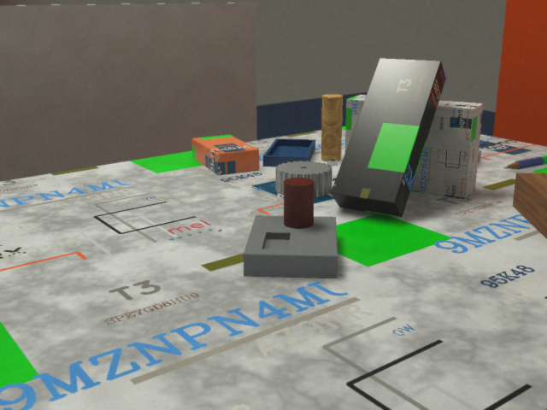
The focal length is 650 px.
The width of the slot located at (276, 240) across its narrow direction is 0.017m.
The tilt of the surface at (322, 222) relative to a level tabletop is 0 degrees.
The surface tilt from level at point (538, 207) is 90 degrees.
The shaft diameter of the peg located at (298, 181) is 0.021m.
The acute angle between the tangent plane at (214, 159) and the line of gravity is 0 degrees.
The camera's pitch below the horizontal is 18 degrees.
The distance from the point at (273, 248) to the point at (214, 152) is 0.234m.
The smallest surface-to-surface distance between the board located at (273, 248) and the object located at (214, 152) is 0.172m.
